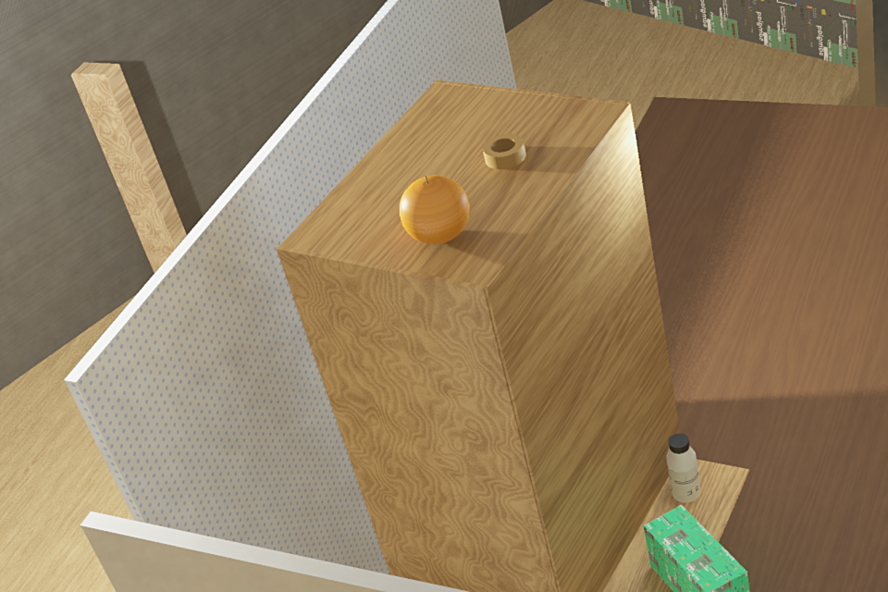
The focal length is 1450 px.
The photo places point (743, 83) at a depth of 15.3 ft.
The depth of the bottle seen at (683, 469) is 7.0 ft.
The offset in depth of point (43, 521) relative to point (725, 590) is 5.9 ft.
The camera sees point (458, 71) at a depth of 9.8 ft.
Between point (130, 232) and point (384, 439), the one that comes first in depth is point (384, 439).
From where the picture was taken, point (327, 366) is about 6.2 ft away.
Straight-line distance, the bottle seen at (683, 469) to point (725, 590): 0.8 ft.
